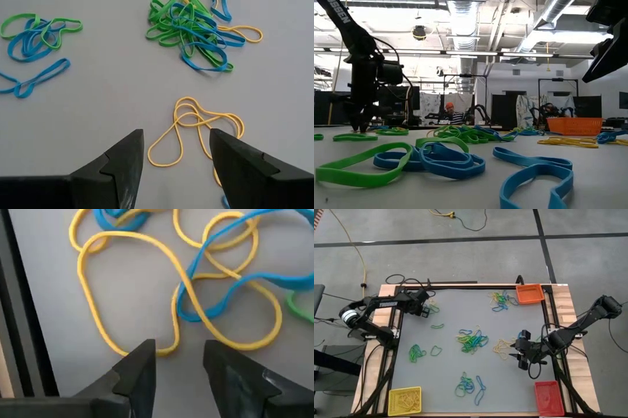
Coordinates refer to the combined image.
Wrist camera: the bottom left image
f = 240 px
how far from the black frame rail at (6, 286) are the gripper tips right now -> Distance is 9.2 cm.
